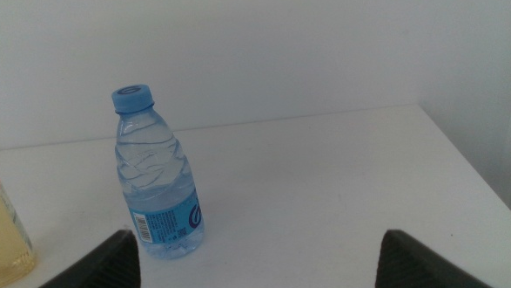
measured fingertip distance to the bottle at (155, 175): 23.6 centimeters
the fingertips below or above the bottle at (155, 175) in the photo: below
